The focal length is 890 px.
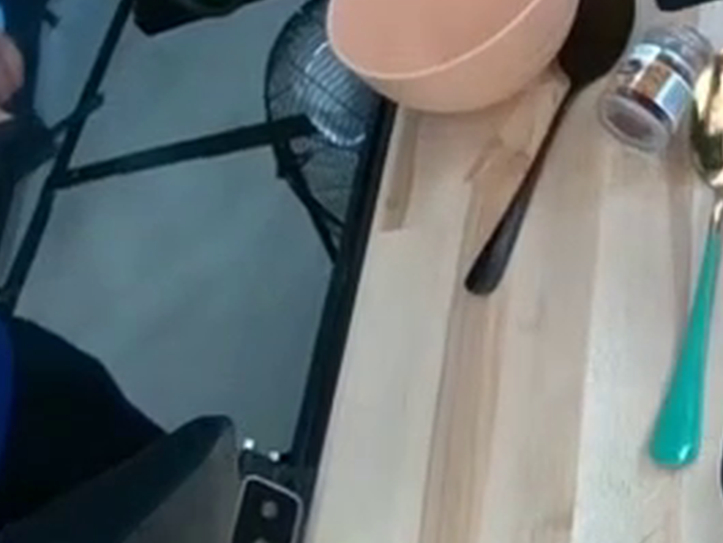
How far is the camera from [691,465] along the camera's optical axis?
0.359 meters

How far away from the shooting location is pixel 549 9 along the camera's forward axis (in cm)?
45.4

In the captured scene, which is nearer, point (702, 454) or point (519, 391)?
point (702, 454)

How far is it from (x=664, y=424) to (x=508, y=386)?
0.080 meters

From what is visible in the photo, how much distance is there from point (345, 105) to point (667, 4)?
3.211 feet

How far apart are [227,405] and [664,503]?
4.624 ft

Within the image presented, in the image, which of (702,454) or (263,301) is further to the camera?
(263,301)

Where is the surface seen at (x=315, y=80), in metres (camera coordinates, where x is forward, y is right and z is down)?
(1.280, -0.063, -0.270)

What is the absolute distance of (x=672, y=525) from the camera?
35.2 cm

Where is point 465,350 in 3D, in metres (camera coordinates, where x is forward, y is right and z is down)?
(0.450, 0.053, 0.040)

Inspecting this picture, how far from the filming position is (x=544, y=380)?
0.417 meters

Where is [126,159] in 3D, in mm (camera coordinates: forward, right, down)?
(2343, -599, -286)

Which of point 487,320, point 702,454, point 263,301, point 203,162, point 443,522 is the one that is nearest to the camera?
point 702,454

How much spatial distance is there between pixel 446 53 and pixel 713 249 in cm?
21.7

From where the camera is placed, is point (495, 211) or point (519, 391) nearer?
point (519, 391)

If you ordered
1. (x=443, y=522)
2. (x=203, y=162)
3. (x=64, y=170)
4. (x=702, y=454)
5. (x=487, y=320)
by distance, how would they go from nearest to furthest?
(x=702, y=454) < (x=443, y=522) < (x=487, y=320) < (x=203, y=162) < (x=64, y=170)

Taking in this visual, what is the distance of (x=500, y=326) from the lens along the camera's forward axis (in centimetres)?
44.5

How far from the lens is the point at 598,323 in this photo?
1.363 feet

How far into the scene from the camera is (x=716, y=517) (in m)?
0.344

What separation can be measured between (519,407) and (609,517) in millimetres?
69

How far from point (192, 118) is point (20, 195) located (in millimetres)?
580

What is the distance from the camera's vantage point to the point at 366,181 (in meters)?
0.551

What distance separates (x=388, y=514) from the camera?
42.6cm
